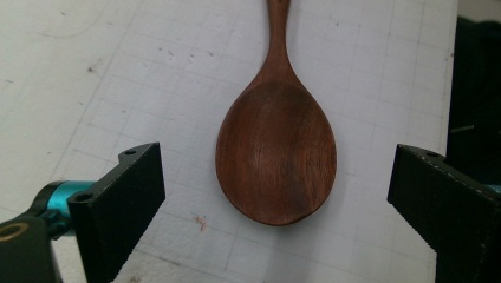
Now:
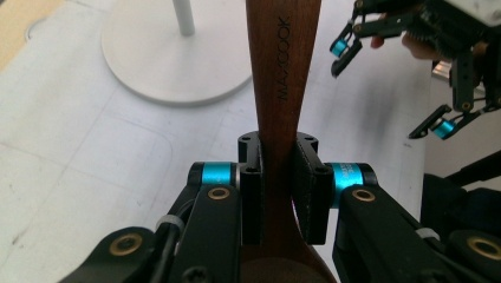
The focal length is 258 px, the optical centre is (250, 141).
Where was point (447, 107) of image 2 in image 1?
moved
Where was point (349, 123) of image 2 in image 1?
out of view
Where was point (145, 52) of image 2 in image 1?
out of view
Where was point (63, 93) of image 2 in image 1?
out of view
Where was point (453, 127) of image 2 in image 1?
moved
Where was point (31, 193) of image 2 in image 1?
out of view
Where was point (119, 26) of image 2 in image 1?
out of view
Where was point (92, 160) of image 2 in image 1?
out of view
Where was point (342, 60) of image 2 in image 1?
moved
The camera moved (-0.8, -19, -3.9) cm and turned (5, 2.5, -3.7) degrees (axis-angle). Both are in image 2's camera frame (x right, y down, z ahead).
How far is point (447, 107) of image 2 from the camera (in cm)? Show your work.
Match in image 1: it moved, so can't triangulate
Depth ≈ 21.5 cm
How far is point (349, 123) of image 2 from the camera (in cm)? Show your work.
Match in image 1: out of view, so can't triangulate
Depth ≈ 31.3 cm
